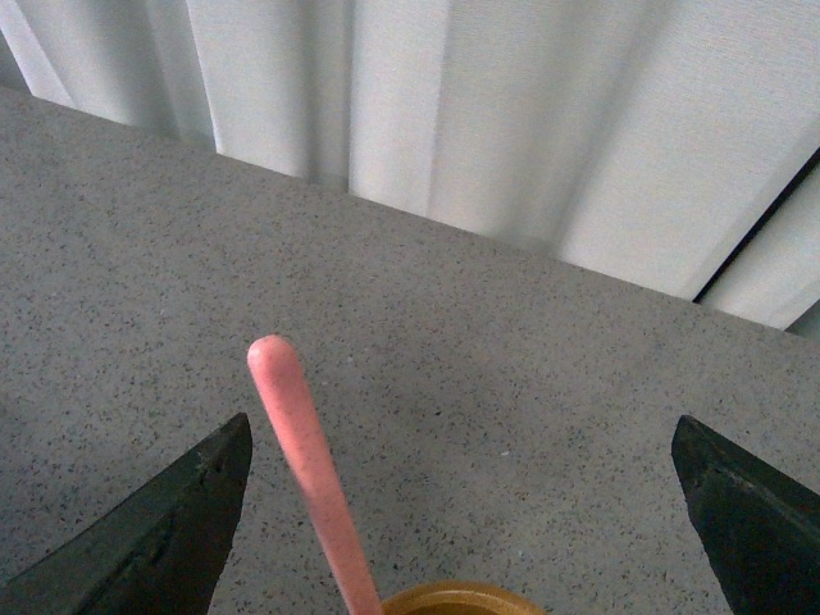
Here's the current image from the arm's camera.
How far to the side of the end effector does the chopstick at 309,475 lie?

Left: 2.6cm.

In the wrist cam, what up/down offset separates the end effector's pointing axis from the chopstick at 309,475?

Down: 0.3cm.

